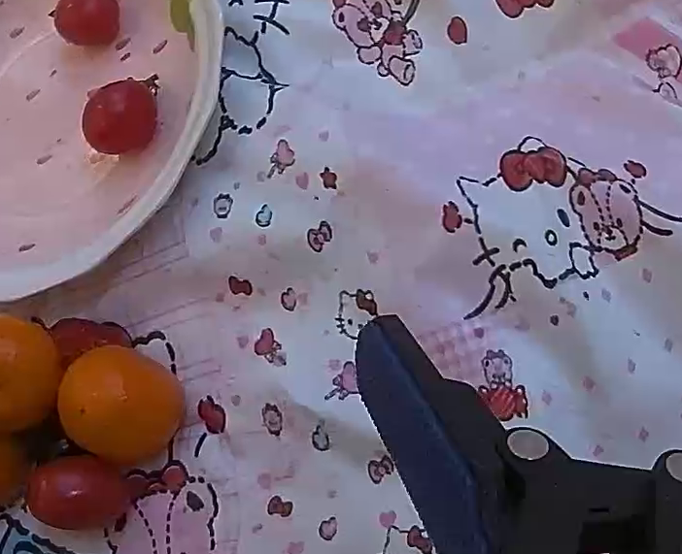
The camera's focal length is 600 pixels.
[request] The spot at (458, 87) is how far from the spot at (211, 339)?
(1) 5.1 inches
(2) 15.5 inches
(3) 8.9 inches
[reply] 1
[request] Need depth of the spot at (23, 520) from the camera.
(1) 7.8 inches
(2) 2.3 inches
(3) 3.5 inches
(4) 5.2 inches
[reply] 1
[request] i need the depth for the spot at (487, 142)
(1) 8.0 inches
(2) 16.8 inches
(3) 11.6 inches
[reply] 1
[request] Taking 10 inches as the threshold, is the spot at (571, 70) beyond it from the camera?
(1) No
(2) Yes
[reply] 1
